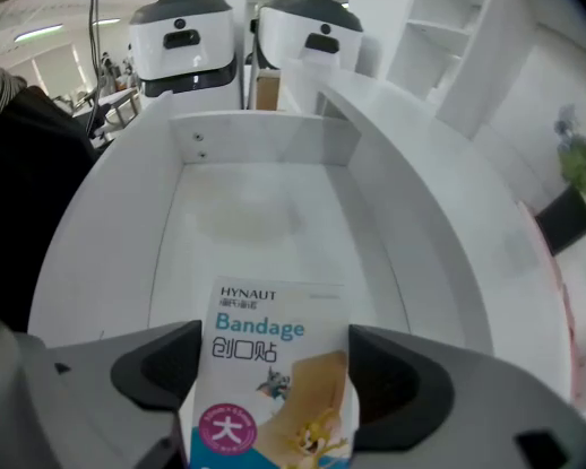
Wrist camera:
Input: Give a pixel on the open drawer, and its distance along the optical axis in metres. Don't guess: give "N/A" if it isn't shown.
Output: (x=252, y=210), 0.210 metres
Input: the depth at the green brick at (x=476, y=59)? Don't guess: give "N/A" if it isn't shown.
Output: N/A
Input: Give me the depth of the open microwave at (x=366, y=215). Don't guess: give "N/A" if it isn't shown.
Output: N/A
